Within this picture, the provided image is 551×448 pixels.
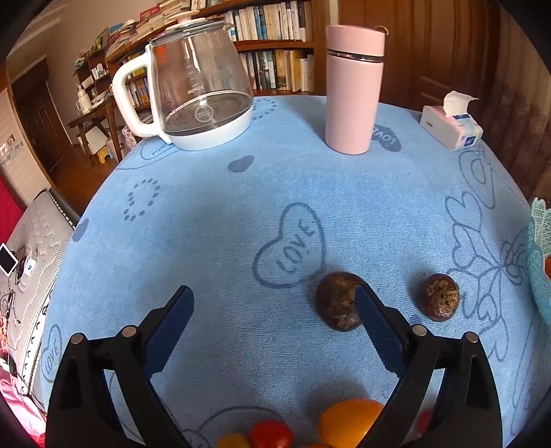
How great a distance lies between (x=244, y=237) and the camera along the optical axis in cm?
18.2

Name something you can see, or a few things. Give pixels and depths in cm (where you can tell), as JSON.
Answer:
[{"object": "dark brown wrinkled fruit", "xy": [335, 299], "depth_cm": 12.9}, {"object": "pink flask", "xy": [352, 90], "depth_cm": 17.9}, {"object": "glass kettle", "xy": [196, 86]}, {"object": "tissue pack", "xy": [451, 125]}]

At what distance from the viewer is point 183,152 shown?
0.270 meters

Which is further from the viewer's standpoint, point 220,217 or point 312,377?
point 220,217

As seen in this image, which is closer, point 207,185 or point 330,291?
point 330,291

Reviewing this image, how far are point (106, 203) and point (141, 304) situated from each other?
16.3 cm

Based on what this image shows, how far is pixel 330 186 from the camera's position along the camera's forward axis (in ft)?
0.692

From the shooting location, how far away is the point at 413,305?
0.134m

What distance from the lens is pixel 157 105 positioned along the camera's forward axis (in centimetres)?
23.4

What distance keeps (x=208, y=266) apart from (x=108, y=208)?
175 millimetres

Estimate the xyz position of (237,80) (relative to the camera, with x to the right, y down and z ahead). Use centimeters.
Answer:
(-5.0, -20.4, 24.0)

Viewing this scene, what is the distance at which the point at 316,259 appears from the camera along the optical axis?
167 millimetres

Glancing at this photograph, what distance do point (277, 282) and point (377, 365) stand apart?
3.95 inches

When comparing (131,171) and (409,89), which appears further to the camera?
(409,89)

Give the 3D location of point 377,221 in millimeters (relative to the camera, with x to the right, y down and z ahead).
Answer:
(97, -5, 183)

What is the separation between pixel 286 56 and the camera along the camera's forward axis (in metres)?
0.715

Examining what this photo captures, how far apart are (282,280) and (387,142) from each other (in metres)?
0.249

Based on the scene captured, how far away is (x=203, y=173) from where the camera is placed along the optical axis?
0.775 ft
